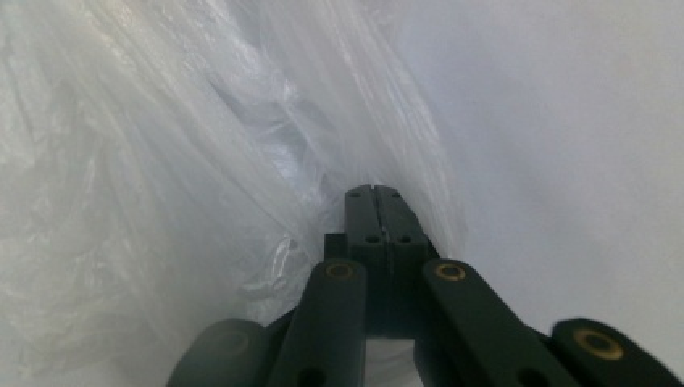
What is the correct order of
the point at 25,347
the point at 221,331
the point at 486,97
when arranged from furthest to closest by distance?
1. the point at 486,97
2. the point at 25,347
3. the point at 221,331

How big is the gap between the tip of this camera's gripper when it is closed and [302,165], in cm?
2.9

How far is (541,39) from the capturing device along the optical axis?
0.444ft

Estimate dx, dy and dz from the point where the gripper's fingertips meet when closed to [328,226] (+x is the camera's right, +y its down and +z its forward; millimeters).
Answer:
(-13, 5, 6)

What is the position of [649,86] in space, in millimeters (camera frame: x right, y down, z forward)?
(129, -45, 146)

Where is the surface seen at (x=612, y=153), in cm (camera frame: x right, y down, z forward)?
(10.8, -1.6, 13.9)

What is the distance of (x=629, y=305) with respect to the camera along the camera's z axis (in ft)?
0.448

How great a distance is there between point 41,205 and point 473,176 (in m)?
0.134

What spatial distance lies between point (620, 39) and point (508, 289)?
0.375ft

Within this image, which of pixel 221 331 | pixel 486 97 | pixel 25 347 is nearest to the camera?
pixel 221 331

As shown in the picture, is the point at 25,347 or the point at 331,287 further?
the point at 25,347

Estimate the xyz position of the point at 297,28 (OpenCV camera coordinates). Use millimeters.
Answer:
(-14, -53, 113)

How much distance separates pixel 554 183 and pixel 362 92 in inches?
3.18

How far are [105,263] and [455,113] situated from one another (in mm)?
123

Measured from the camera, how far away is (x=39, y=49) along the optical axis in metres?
0.095

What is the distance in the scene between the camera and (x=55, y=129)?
96mm

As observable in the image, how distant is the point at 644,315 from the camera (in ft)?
0.452

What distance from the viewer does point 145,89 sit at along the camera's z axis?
10.3cm

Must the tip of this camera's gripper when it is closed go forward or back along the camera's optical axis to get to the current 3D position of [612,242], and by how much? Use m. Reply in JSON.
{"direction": "forward", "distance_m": 0.024}

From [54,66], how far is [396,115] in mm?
100

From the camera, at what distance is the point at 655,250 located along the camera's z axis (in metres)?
0.141

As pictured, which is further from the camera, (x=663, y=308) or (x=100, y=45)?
(x=663, y=308)

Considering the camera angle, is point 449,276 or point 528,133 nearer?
point 449,276

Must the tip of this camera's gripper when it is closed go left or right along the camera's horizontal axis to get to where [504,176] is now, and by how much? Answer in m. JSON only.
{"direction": "right", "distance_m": 0.050}

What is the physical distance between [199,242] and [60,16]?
72 mm

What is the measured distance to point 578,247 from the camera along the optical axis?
0.133 m

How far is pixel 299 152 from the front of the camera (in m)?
0.120
